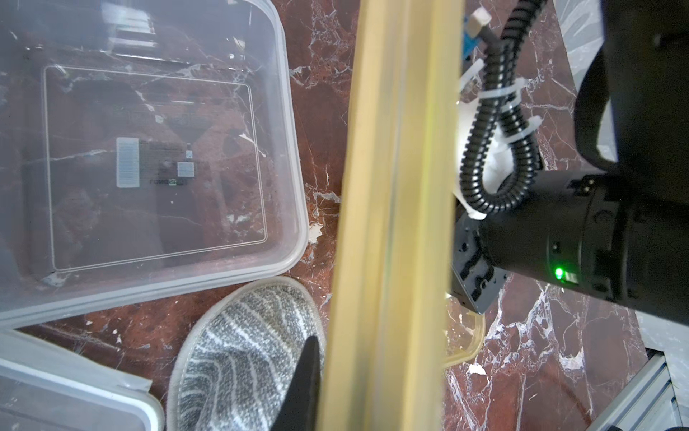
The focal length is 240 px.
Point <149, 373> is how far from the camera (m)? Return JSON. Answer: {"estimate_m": 0.167}
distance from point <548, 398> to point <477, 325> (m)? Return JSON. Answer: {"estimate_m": 0.158}
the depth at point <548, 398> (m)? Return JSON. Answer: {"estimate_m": 0.318}
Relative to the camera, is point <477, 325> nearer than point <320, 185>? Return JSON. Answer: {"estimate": false}
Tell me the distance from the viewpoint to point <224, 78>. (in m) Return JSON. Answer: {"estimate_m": 0.211}
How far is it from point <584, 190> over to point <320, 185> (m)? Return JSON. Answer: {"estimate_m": 0.181}
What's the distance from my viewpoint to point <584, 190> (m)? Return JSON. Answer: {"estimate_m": 0.106}
